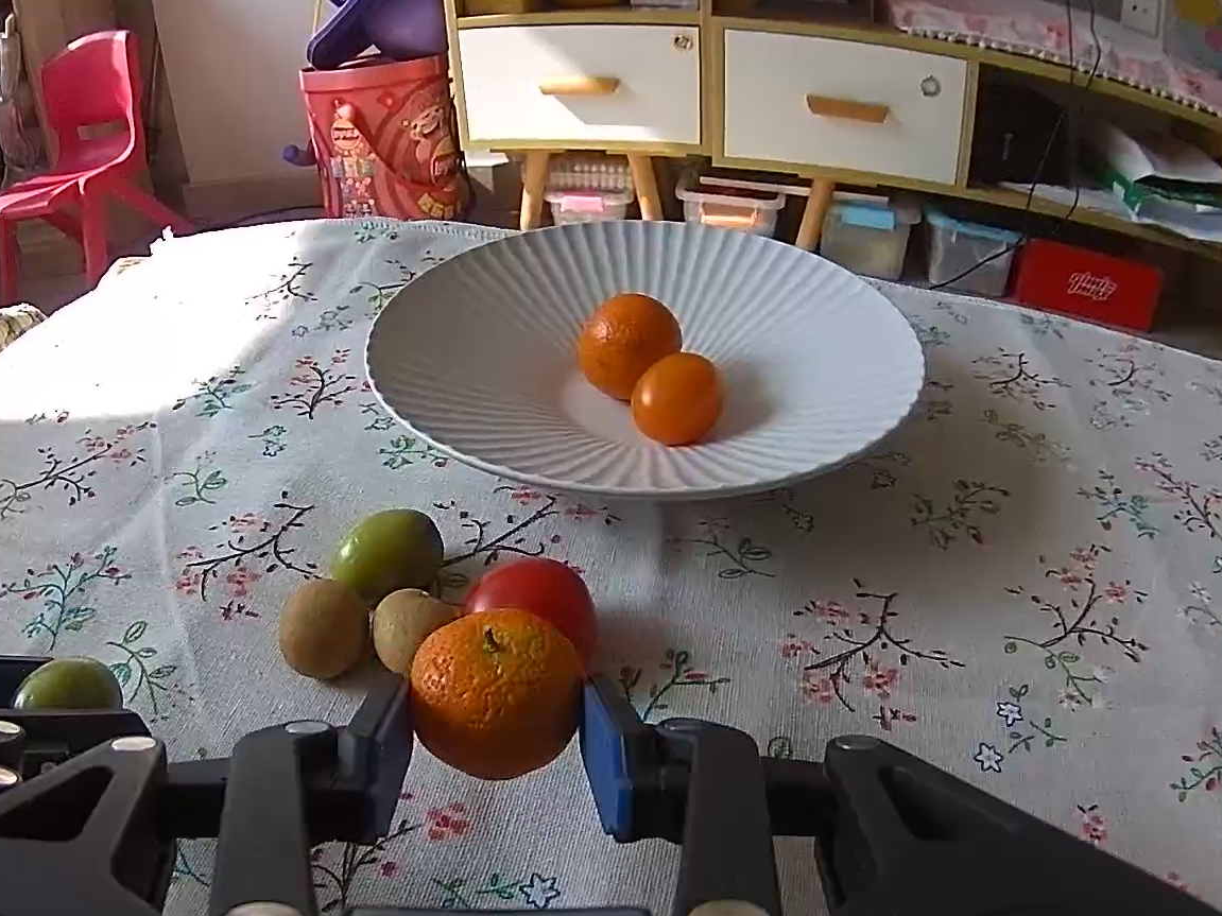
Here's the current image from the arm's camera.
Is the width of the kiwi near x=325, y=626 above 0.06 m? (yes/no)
no
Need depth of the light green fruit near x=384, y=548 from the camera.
0.231 m, roughly.
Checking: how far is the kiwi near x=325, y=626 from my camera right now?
0.215 m or so.
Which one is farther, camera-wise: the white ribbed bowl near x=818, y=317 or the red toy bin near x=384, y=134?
The red toy bin, by depth.
